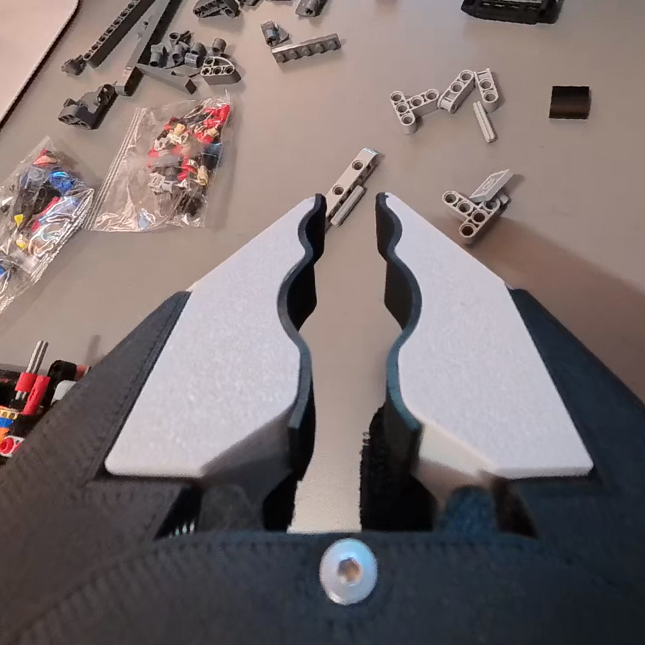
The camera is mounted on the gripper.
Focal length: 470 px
> What's the distance from my viewpoint to the grey beam at pixel (353, 186)? In cm, please.
22.0 cm
> What's the distance from my viewpoint to the point at (383, 371)? In cm, please.
20.1 cm
> What's the distance from my viewpoint to the point at (49, 98)? In cm, please.
31.8 cm
> What's the distance from my viewpoint to the point at (204, 405)? In cm, please.
7.6 cm
> What's the distance from my viewpoint to the point at (155, 54)? In cm, please.
28.6 cm
